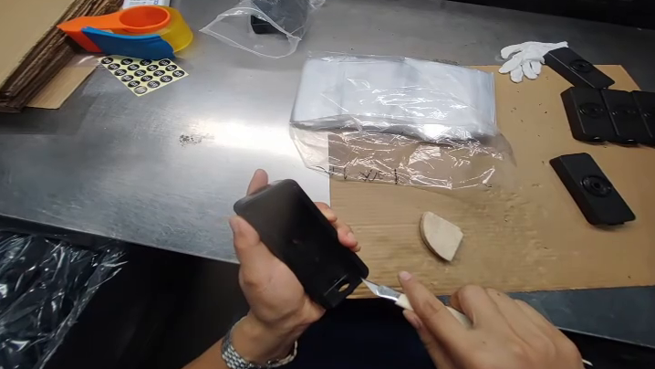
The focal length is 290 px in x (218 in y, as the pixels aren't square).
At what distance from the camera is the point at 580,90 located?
415 millimetres

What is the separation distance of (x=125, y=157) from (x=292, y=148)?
0.229 m

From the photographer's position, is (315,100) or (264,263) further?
(315,100)

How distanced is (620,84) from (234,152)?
0.635m

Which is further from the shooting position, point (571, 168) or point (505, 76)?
point (505, 76)

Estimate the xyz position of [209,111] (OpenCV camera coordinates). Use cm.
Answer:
(-18.0, -14.6, 43.0)

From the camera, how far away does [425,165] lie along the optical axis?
399 mm

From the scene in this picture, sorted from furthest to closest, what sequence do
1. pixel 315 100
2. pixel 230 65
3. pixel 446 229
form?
pixel 230 65 → pixel 315 100 → pixel 446 229

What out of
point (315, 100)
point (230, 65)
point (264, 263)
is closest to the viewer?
point (264, 263)

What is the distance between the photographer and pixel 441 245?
362 mm

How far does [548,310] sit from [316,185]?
1.067ft

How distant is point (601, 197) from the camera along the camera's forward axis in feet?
1.230

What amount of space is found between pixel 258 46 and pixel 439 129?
1.136ft

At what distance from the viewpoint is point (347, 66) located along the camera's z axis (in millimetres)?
421

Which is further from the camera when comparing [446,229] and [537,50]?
[537,50]

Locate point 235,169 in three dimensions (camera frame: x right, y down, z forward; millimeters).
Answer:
(-125, -29, 403)

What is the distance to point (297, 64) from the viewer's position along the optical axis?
1.457 feet

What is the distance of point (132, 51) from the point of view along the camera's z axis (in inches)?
17.63

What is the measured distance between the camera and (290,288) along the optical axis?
0.215 metres

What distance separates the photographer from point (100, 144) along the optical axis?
0.420 meters

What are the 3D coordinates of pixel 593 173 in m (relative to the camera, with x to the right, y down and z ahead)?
(0.359, -0.018, 0.379)

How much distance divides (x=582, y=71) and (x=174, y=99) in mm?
673

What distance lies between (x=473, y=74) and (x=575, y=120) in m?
0.180
